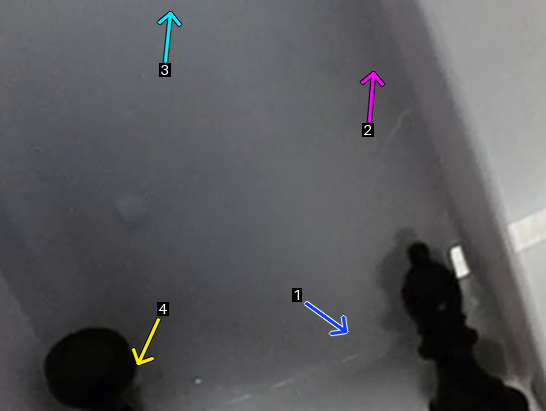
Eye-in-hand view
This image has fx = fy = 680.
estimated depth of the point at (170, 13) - 0.10 m
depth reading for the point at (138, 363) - 0.11 m
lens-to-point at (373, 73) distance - 0.10 m
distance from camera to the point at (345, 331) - 0.12 m
